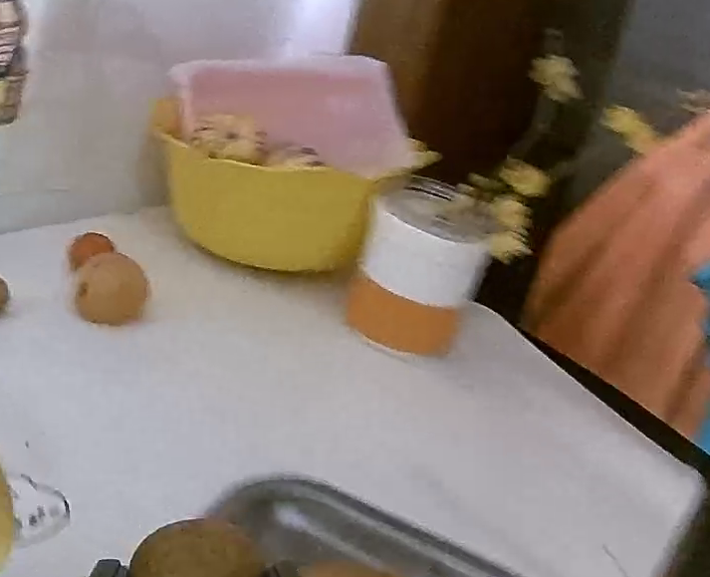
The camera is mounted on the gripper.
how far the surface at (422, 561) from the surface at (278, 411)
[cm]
12.6cm
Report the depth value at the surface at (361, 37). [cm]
62.8cm
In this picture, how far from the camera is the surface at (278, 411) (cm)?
40.5cm
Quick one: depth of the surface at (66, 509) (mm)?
291mm
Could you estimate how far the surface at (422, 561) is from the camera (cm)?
31.9cm
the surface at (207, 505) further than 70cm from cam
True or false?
false
